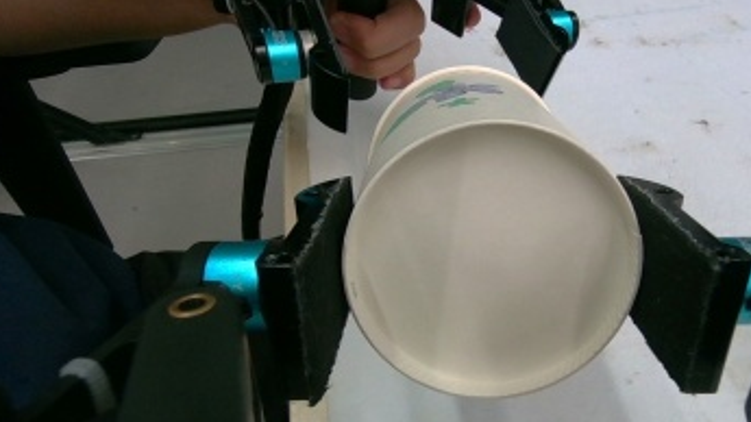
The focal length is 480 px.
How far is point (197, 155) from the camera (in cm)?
135.2
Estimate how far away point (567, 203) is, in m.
0.083
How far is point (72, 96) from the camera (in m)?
1.577
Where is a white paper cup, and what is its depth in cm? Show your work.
Location: (493, 244)
Edges: (370, 343), (581, 148)
Apparent size = sqrt((581 - 370)**2 + (343 - 148)**2) = 287 px
Actual size ~ 5.3 cm
Depth = focal length * actual size / apparent size = 480 * 5.3 / 287 = 8.9 cm
